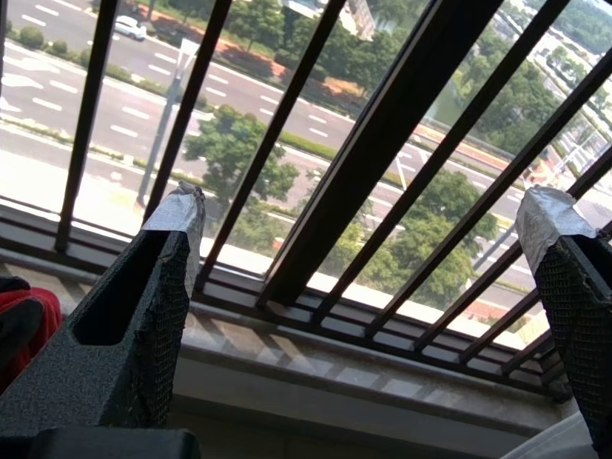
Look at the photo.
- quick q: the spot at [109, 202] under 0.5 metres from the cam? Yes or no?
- no
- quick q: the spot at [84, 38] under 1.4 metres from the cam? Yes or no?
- yes
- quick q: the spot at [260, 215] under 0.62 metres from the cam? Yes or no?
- no
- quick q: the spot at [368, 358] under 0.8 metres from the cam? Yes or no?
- no
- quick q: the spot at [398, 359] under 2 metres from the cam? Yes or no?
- yes
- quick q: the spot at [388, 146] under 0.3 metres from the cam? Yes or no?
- no
